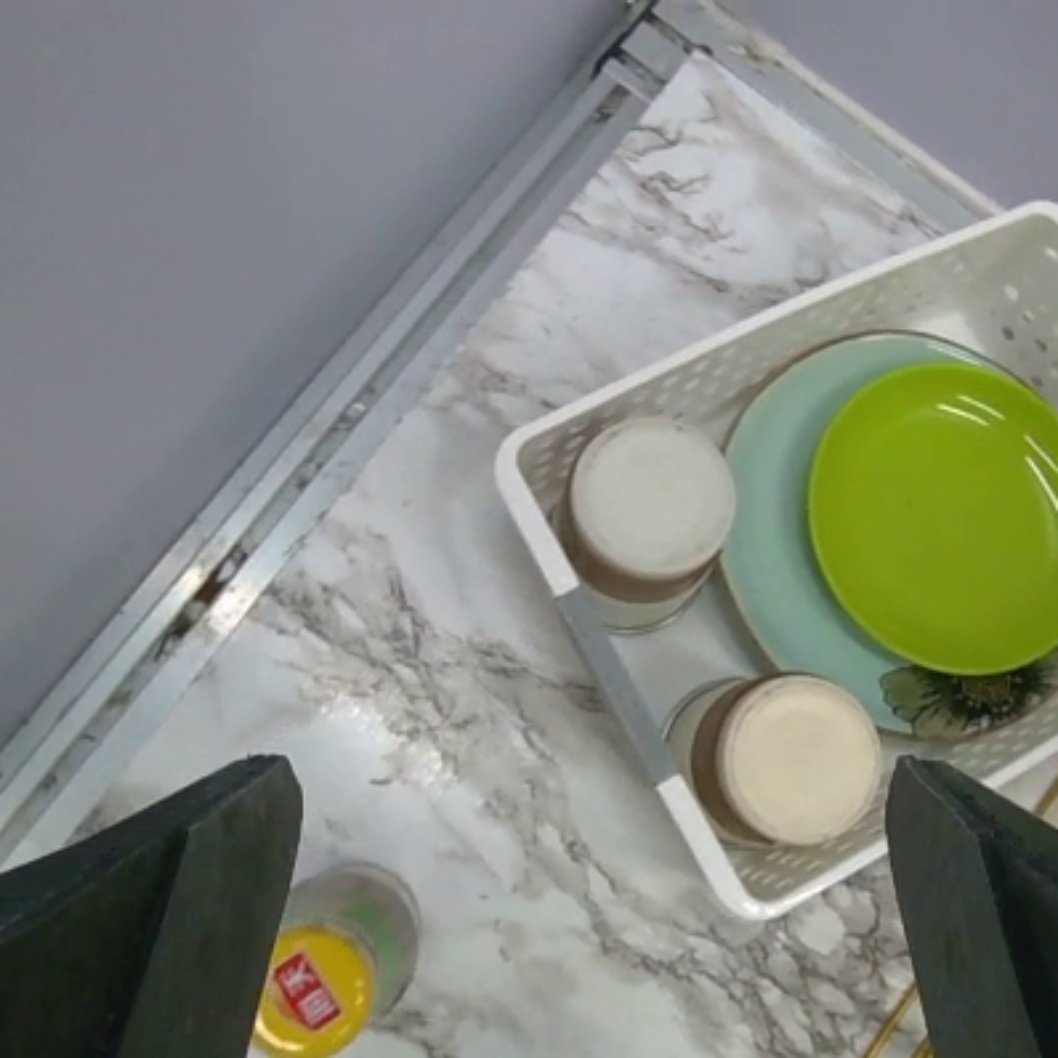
viewer distance to the light blue plate at [785, 604]: 481 mm
the pale lid at [649, 485] camera range: 403 mm
breadth of the pale lid at [649, 485]: 65 mm
the green plate at [958, 517] camera distance: 501 mm
